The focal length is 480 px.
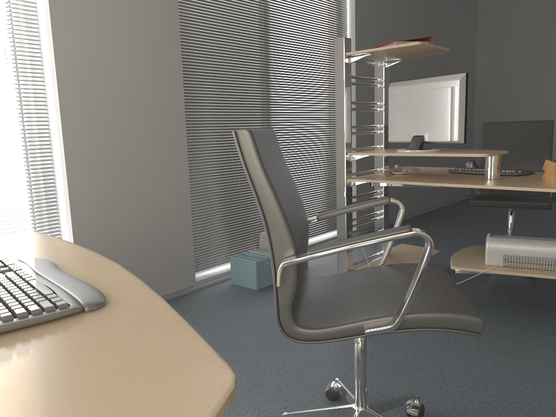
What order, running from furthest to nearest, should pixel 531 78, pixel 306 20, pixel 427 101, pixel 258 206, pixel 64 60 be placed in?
pixel 531 78
pixel 306 20
pixel 427 101
pixel 64 60
pixel 258 206

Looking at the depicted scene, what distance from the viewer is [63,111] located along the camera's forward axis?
97.8 inches

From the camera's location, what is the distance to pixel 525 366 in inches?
81.7

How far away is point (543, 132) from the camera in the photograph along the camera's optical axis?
3.50 m

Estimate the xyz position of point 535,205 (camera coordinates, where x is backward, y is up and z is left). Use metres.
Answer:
(-3.08, 0.02, -1.65)

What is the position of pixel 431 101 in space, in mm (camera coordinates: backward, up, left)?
(-2703, 602, -861)

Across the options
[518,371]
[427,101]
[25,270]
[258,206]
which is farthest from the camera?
[427,101]

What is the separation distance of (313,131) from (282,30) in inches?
34.3

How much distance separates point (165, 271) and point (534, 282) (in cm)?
239

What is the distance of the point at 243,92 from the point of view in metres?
3.52

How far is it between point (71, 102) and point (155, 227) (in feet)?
2.85

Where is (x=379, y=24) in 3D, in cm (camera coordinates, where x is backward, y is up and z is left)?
(-472, 180, -99)

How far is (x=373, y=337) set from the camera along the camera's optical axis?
94.6 inches

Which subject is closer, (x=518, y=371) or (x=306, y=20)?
(x=518, y=371)

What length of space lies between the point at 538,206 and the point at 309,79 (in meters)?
2.03

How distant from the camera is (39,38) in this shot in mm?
2498

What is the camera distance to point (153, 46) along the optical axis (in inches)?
112

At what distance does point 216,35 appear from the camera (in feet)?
10.8

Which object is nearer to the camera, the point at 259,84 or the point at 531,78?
the point at 259,84

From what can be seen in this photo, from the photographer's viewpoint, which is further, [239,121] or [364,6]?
[364,6]

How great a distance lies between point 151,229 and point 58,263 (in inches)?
69.7

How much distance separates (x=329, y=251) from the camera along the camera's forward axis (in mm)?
1238

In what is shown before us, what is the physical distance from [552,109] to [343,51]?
4584 mm
